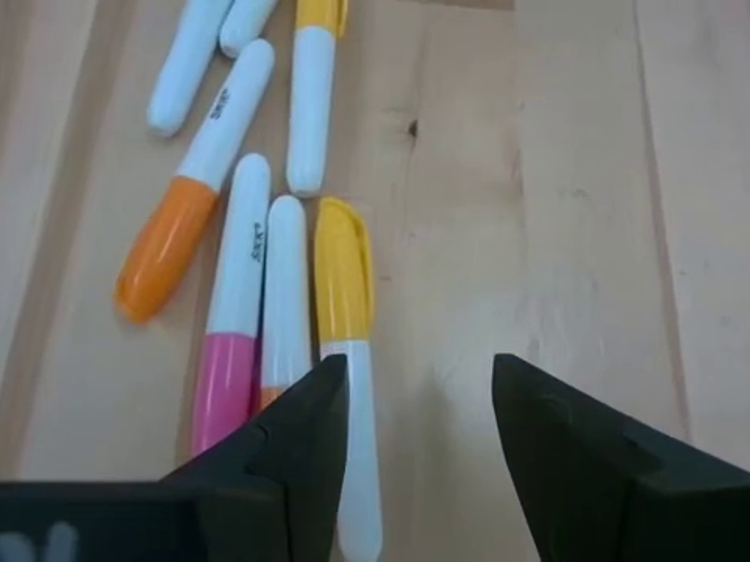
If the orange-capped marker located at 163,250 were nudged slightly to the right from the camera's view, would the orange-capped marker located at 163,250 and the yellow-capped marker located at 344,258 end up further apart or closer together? closer together
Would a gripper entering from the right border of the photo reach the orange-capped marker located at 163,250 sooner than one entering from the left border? no
